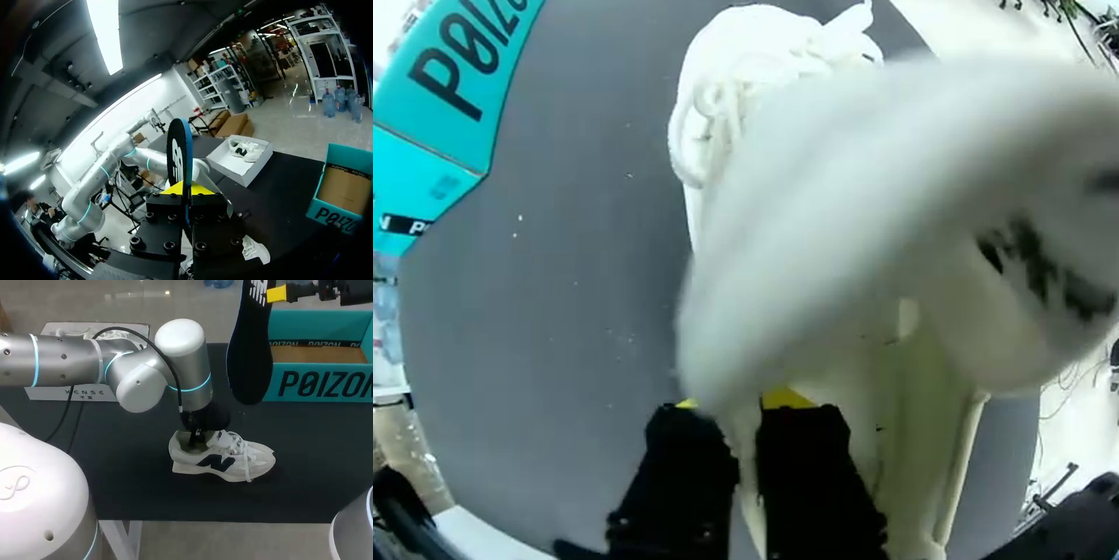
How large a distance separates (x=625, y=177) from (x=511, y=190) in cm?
11.6

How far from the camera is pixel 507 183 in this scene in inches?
7.33

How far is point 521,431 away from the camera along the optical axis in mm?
169

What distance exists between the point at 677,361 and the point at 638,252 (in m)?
0.065

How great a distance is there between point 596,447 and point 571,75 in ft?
0.979

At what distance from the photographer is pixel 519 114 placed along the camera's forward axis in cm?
19.3

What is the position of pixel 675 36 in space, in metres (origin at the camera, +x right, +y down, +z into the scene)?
(-0.057, -0.195, 0.181)

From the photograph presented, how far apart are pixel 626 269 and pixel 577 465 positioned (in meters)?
0.148

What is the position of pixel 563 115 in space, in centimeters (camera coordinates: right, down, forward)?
(-14.7, -13.0, 18.5)

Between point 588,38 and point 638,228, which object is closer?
point 638,228

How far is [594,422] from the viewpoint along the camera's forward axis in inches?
6.41

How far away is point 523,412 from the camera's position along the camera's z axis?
6.66 inches

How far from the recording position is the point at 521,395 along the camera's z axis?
0.170 metres

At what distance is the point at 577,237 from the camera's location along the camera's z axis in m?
0.173

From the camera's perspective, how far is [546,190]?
0.589ft

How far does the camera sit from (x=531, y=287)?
175 millimetres

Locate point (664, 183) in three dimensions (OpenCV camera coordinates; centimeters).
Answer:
(-4.9, -5.7, 17.0)

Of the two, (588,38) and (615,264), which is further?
(588,38)

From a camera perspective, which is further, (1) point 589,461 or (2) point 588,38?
(2) point 588,38

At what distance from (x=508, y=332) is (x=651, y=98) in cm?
20.2

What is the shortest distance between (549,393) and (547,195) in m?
0.141
